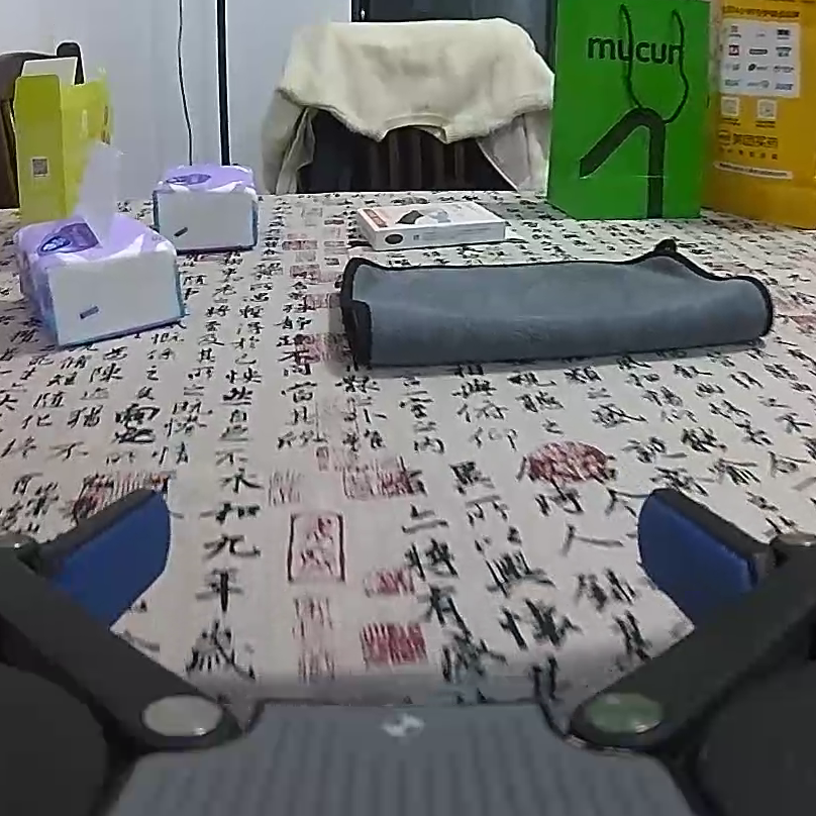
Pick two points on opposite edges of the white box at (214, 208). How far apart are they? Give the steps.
True size ≈ 9.8 cm
Edges: (154, 208), (257, 208)
Apparent size = 257 − 154 = 103 px
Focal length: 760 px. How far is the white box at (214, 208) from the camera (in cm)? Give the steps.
Depth = focal length × true size / apparent size = 760 × 9.8 / 103 = 72.3 cm
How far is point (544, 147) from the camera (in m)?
1.675
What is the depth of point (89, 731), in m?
0.053
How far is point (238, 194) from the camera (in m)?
0.690
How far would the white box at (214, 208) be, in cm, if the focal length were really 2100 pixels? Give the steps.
Depth = focal length × true size / apparent size = 2100 × 9.8 / 103 = 199.8 cm
